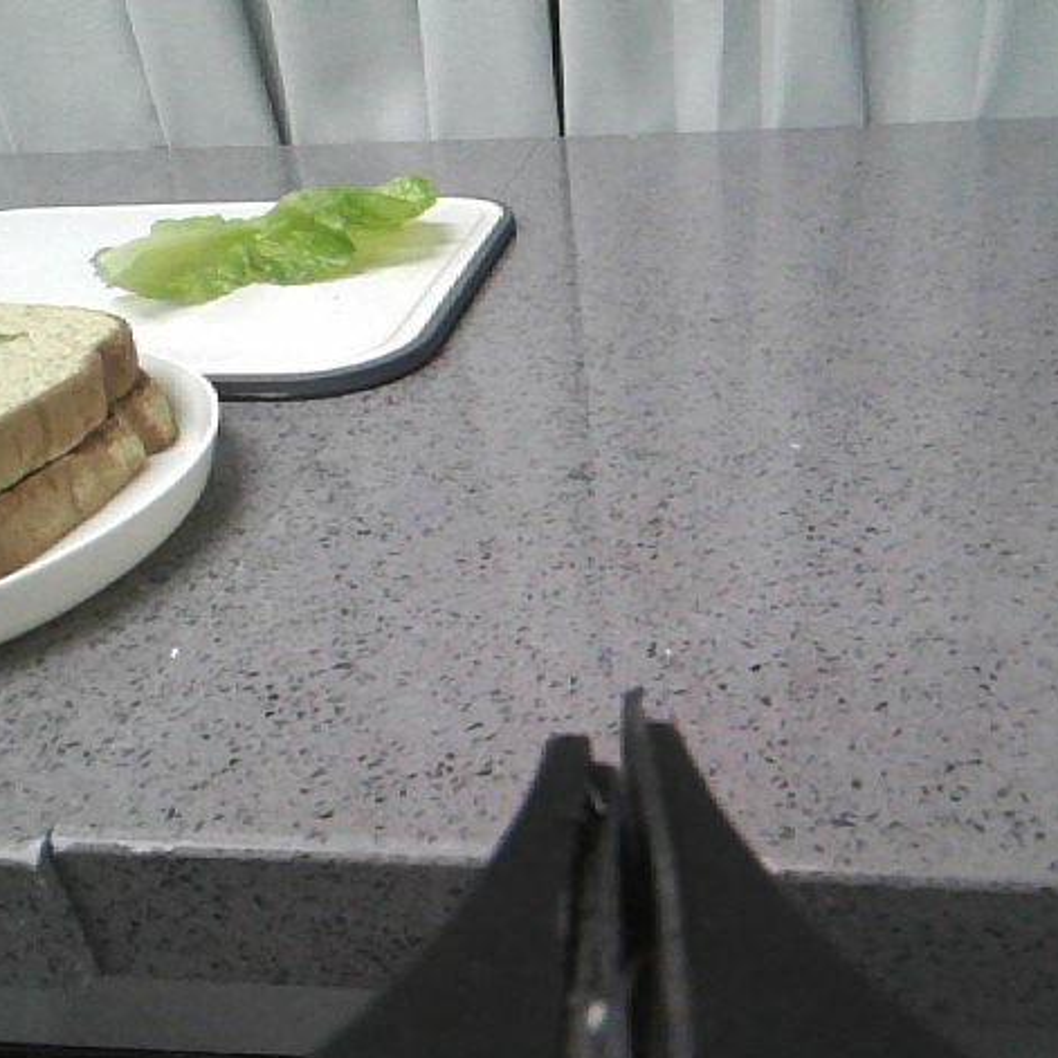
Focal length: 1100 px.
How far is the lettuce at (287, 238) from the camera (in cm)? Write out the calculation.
Actual size ≈ 14.2 cm
Edge pixels: (99, 273), (420, 215)
Apparent size = sqrt((420 - 99)^2 + (273 - 215)^2) = 326 px
Depth = focal length * actual size / apparent size = 1100 * 14.2 / 326 = 47.9 cm
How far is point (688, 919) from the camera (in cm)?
7.8
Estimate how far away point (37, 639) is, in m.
0.269
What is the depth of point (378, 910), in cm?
20.8
